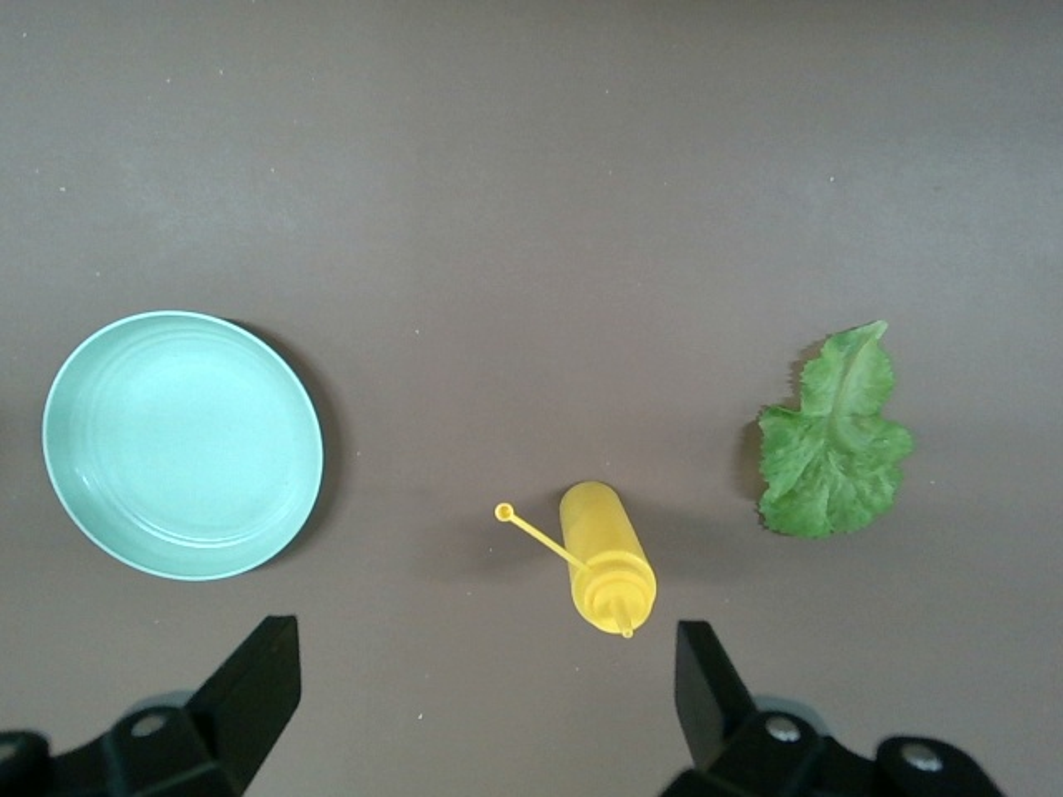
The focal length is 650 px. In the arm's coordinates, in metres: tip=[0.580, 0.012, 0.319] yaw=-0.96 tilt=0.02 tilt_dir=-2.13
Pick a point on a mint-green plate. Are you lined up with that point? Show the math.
Mint-green plate: pixel (186, 455)
Going straight down, the gripper lands at: (513, 423)
Gap right in the picture ≈ -0.244 m
Gap up in the picture ≈ -0.021 m
Picture right, in the arm's axes = (cos(yaw), sin(yaw)) = (cos(-0.96), sin(-0.96)) = (0.574, -0.819)
Picture up, in the arm's axes = (-sin(yaw), cos(yaw)) = (0.819, 0.574)
Move = gap right * picture right + gap up * picture up = -0.244 * (0.574, -0.819) + (-0.021) * (0.819, 0.574) = (-0.157, 0.188) m
Target = tip + move = (0.580, 0.012) + (-0.157, 0.188) = (0.423, 0.200) m
Length of the move = sqrt((-0.157)^2 + 0.188^2) = 0.245 m
Lined up (within 0.02 m)? 0.245 >= 0.02, so no
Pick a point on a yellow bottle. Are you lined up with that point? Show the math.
Yellow bottle: pixel (615, 585)
Going straight down, the gripper lands at: (513, 423)
Gap right in the picture ≈ 0.056 m
Gap up in the picture ≈ -0.065 m
Picture right, in the arm's axes = (cos(yaw), sin(yaw)) = (cos(-0.96), sin(-0.96)) = (0.574, -0.819)
Picture up, in the arm's axes = (-sin(yaw), cos(yaw)) = (0.819, 0.574)
Move = gap right * picture right + gap up * picture up = 0.056 * (0.574, -0.819) + (-0.065) * (0.819, 0.574) = (-0.021, -0.083) m
Target = tip + move = (0.580, 0.012) + (-0.021, -0.083) = (0.559, -0.071) m
Length of the move = sqrt((-0.021)^2 + (-0.083)^2) = 0.086 m
Lined up (within 0.02 m)? 0.086 >= 0.02, so no
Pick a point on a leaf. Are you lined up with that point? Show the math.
Leaf: pixel (832, 452)
Going straight down, the gripper lands at: (513, 423)
Gap right in the picture ≈ 0.238 m
Gap up in the picture ≈ -0.024 m
Picture right, in the arm's axes = (cos(yaw), sin(yaw)) = (cos(-0.96), sin(-0.96)) = (0.574, -0.819)
Picture up, in the arm's axes = (-sin(yaw), cos(yaw)) = (0.819, 0.574)
Move = gap right * picture right + gap up * picture up = 0.238 * (0.574, -0.819) + (-0.024) * (0.819, 0.574) = (0.117, -0.209) m
Target = tip + move = (0.580, 0.012) + (0.117, -0.209) = (0.697, -0.197) m
Length of the move = sqrt(0.117^2 + (-0.209)^2) = 0.240 m
Lined up (within 0.02 m)? 0.240 >= 0.02, so no
